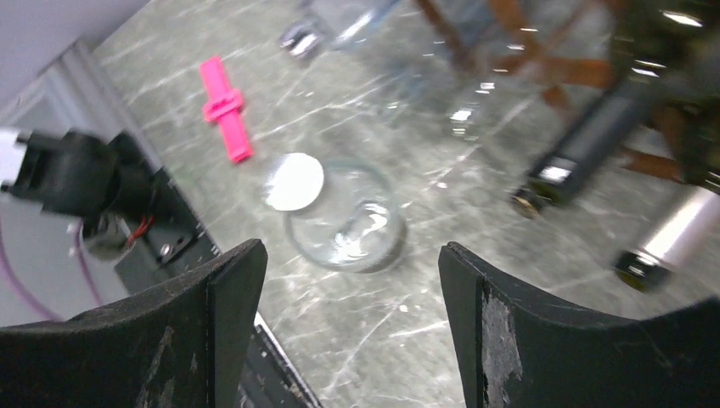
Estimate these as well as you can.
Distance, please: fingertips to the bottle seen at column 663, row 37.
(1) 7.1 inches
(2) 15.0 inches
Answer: 1
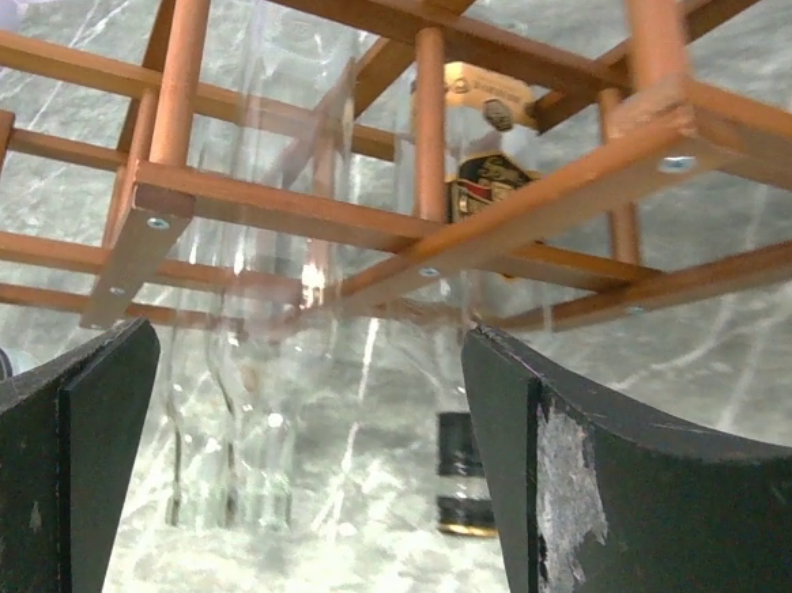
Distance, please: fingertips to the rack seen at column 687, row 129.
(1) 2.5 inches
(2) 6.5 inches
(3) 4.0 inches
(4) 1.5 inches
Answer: 3
